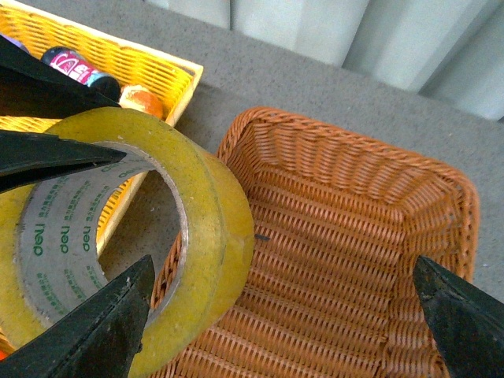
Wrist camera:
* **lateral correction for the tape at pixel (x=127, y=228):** left
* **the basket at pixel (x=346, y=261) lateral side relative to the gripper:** right
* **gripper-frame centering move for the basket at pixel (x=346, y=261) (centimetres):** right: 8.7; down: 14.8
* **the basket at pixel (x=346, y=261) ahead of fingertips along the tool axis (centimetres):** 16.3
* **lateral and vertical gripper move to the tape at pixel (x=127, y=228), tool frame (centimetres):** left: 14.1; down: 12.8
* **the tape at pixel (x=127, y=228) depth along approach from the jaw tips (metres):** 0.190
